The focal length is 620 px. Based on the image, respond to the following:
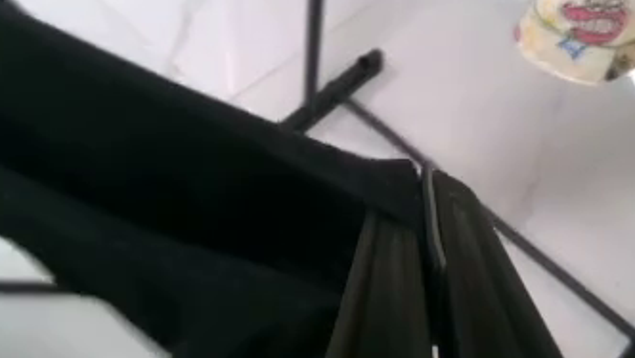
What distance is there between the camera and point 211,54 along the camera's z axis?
1.241 metres

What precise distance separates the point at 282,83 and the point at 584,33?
31.44 inches

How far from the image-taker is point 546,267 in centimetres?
105.2

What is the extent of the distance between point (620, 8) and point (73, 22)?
3.539ft

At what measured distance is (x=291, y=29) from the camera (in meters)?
1.279

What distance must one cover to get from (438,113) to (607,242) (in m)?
0.392

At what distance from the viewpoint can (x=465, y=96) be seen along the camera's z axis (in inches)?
48.07

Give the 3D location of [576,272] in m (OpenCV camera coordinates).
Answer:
(0.455, 0.164, 1.053)

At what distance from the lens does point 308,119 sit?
1153 millimetres

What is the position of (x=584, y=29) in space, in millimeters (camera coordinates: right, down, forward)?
(205, -115, 466)

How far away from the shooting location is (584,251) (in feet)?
3.525

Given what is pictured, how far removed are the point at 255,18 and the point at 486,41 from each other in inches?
18.84

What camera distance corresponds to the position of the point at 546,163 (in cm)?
115.7

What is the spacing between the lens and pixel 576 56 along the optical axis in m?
0.484

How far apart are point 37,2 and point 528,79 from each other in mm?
987

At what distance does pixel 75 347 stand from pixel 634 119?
3.610 ft

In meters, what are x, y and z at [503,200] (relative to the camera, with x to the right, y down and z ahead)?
(0.343, 0.038, 1.118)

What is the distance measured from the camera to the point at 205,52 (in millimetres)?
1242
